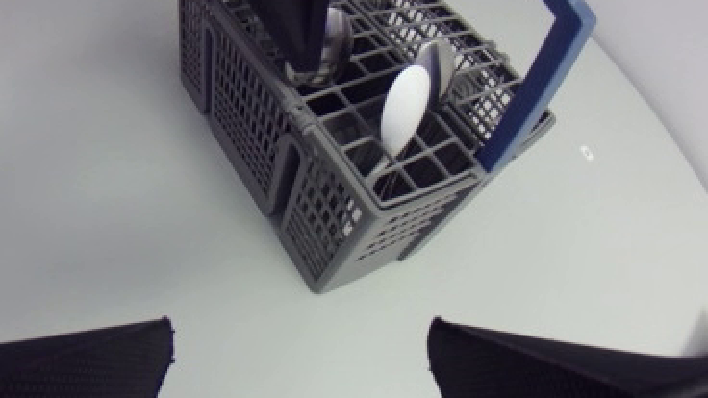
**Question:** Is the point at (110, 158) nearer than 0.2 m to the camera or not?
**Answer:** no

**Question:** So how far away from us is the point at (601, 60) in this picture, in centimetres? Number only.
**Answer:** 58.1

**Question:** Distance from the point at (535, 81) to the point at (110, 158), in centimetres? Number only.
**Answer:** 27.3

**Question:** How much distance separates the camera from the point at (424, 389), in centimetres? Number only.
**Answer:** 26.1

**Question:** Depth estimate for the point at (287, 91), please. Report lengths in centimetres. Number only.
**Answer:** 19.0

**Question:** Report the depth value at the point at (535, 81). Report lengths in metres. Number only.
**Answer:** 0.159

